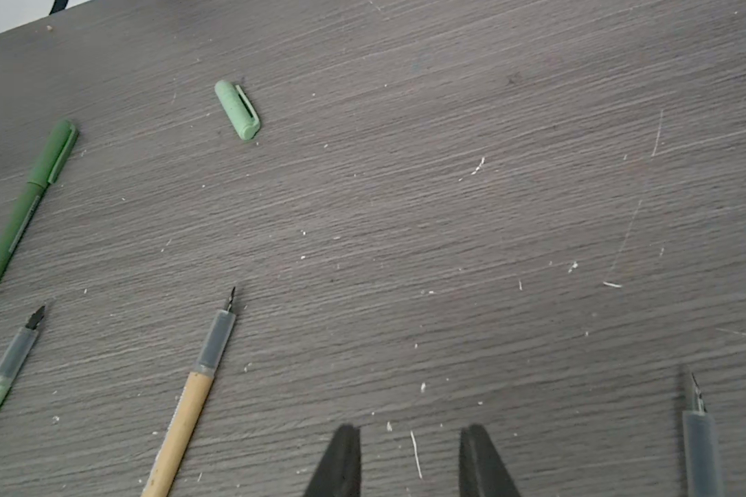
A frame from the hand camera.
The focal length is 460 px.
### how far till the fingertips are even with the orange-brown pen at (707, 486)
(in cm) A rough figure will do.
4

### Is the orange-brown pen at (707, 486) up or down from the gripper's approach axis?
down

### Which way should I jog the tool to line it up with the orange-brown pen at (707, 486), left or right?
right

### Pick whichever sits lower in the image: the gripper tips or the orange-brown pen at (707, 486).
the orange-brown pen at (707, 486)

